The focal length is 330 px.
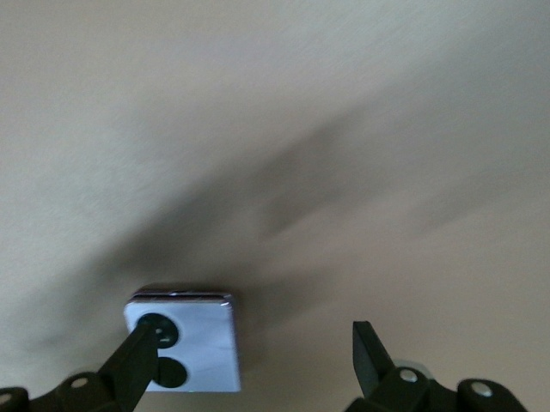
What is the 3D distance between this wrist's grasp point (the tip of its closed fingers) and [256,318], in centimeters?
8.1

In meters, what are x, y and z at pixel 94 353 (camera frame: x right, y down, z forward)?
(-0.146, 0.117, 0.264)

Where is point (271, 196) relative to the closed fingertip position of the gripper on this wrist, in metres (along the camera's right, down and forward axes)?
(0.008, -0.066, 0.042)

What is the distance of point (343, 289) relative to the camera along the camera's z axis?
229 mm

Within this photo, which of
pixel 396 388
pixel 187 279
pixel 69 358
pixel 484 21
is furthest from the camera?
pixel 69 358

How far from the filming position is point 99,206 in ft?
0.70

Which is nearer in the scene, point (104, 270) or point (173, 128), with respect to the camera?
point (173, 128)

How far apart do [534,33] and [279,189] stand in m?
0.15

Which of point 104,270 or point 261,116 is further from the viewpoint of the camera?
point 104,270

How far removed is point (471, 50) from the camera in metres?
0.17

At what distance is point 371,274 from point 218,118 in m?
0.14

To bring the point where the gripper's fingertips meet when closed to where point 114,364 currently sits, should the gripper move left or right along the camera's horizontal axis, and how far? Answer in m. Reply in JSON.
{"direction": "left", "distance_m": 0.046}

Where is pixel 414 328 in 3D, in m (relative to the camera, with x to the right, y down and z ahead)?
(0.099, 0.087, 0.238)

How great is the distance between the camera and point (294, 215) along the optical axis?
20.9 centimetres

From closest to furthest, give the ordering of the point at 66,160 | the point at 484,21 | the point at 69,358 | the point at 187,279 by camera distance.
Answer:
the point at 484,21, the point at 66,160, the point at 187,279, the point at 69,358

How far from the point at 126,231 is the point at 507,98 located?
0.788 feet

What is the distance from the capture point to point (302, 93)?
0.597 ft

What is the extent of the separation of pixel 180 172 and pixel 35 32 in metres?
0.10

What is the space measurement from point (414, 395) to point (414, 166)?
0.13 m

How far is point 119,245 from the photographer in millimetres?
225

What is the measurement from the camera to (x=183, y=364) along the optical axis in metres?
0.24

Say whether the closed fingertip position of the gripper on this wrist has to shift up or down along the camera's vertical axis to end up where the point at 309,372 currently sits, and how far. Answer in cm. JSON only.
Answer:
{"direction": "down", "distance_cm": 7.0}

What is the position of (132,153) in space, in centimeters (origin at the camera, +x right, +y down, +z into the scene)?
(-8.7, -3.3, 20.0)

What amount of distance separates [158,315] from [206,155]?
4.54 inches

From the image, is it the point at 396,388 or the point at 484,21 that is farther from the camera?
the point at 484,21

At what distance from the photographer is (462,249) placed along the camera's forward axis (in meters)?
0.21

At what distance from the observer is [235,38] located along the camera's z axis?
0.17m
